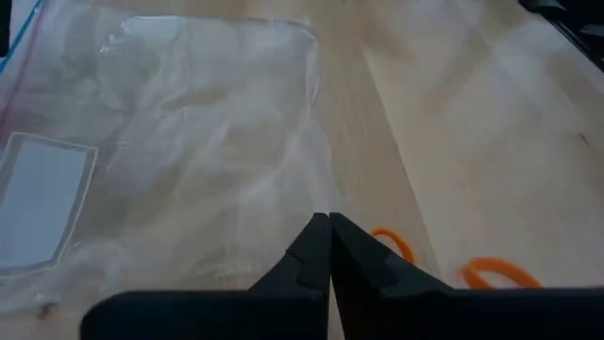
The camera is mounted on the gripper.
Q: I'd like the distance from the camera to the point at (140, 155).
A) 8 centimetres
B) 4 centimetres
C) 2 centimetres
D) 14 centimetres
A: D) 14 centimetres
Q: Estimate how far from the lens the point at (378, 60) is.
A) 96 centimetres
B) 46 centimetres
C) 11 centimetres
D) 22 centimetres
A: D) 22 centimetres
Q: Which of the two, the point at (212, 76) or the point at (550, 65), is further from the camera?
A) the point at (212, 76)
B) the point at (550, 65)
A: B) the point at (550, 65)
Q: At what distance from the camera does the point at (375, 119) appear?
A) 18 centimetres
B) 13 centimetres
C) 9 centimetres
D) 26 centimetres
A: A) 18 centimetres
